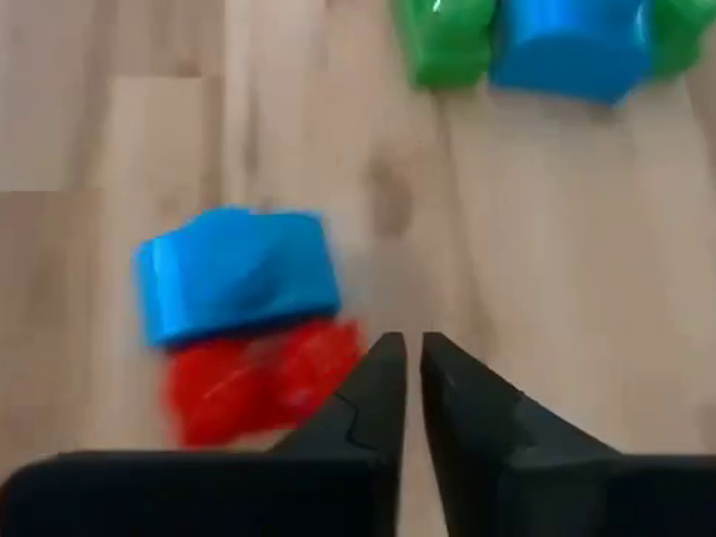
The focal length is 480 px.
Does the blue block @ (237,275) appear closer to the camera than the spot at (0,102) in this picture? yep
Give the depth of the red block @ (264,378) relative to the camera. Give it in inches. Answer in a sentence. Seen from the camera, the red block @ (264,378) lies at a depth of 5.7 in.
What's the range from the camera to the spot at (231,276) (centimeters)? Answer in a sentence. The spot at (231,276) lies at roughly 14.1 cm from the camera.
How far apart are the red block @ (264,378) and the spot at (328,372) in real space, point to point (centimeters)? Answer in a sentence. Between the red block @ (264,378) and the spot at (328,372), the distance is 1.9 cm.
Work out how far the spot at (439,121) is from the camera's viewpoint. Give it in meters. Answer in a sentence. In camera coordinates, the spot at (439,121) has a depth of 0.211 m.
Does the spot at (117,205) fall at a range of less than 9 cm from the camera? nope
